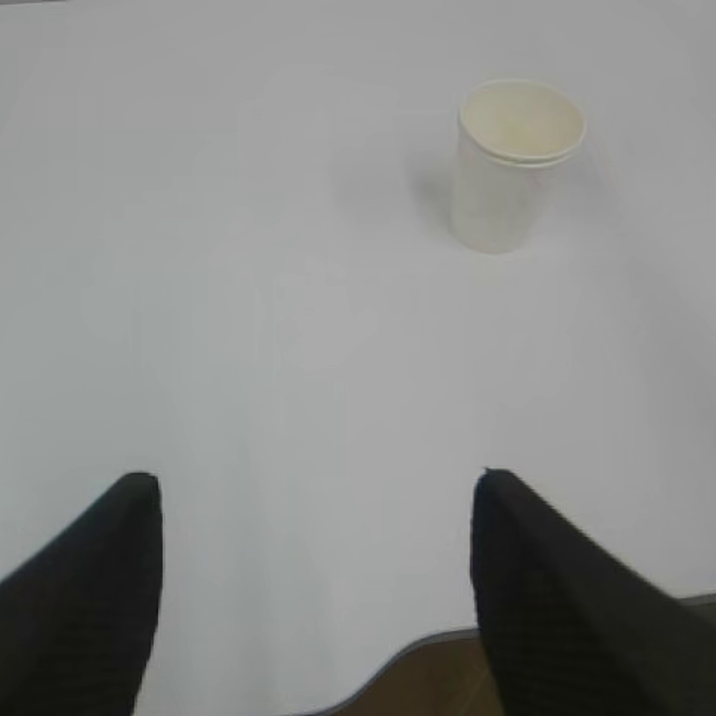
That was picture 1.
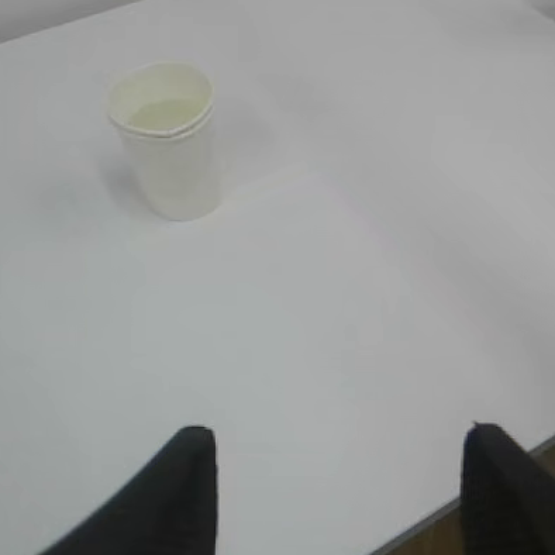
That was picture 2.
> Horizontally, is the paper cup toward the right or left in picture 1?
right
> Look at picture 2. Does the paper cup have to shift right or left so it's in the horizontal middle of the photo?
right
